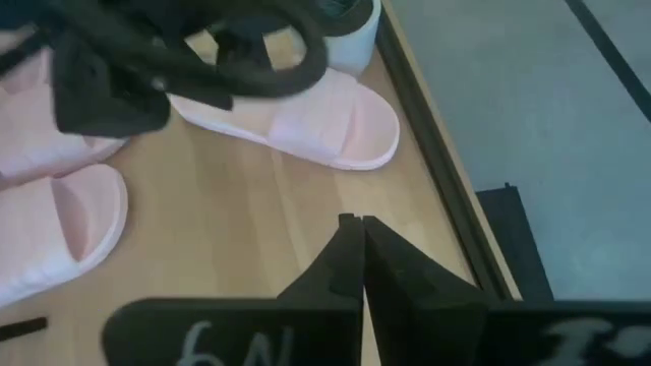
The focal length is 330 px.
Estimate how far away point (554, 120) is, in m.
1.351
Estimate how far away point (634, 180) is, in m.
1.264
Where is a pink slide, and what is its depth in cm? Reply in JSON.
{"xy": [64, 212], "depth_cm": 31.3}
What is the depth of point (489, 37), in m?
1.487
